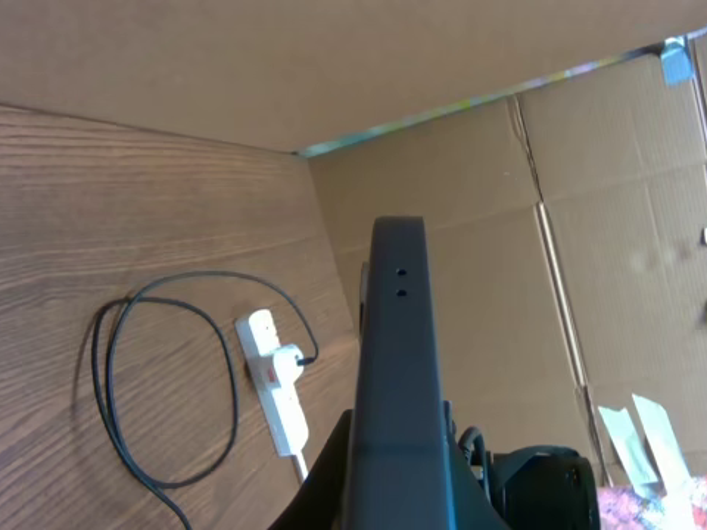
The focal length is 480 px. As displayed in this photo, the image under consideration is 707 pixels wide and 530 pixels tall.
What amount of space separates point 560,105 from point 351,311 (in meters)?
0.59

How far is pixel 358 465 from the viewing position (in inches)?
2.70

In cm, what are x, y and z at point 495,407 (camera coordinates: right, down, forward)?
(29.6, 29.5, 96.8)

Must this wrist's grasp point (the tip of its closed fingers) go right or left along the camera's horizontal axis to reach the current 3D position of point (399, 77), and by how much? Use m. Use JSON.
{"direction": "right", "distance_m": 0.056}

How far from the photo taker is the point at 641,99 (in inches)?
31.85

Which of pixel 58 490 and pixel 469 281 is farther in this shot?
pixel 469 281

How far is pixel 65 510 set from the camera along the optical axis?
1.325 ft

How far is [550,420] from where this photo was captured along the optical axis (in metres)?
0.94

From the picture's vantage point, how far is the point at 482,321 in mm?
954

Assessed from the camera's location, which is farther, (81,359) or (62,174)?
(62,174)

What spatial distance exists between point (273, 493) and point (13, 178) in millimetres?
474

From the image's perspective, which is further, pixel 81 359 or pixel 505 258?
pixel 505 258

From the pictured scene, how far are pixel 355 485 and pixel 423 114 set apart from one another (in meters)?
0.91

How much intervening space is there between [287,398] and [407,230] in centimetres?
61.8

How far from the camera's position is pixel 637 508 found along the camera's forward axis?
909 mm

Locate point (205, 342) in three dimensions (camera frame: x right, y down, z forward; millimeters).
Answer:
(-179, 94, 603)

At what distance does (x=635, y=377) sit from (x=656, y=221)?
30.3 centimetres

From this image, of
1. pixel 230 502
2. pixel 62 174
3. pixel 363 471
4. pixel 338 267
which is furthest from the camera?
pixel 338 267

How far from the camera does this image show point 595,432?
91.1 cm

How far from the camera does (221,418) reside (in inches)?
23.39

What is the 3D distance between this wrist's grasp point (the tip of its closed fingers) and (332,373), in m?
0.82

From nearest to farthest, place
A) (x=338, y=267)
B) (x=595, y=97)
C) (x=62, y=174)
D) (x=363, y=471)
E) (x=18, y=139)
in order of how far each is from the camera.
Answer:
1. (x=363, y=471)
2. (x=18, y=139)
3. (x=62, y=174)
4. (x=595, y=97)
5. (x=338, y=267)

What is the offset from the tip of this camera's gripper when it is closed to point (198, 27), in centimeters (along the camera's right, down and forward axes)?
(-13.4, -22.8, 30.8)

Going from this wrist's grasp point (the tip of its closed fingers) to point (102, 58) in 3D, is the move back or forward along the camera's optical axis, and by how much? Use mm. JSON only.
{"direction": "forward", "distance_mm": 316}

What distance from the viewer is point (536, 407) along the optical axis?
3.087ft

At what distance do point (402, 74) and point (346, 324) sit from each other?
536 mm

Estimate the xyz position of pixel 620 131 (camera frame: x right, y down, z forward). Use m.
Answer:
(0.488, -0.244, 0.827)
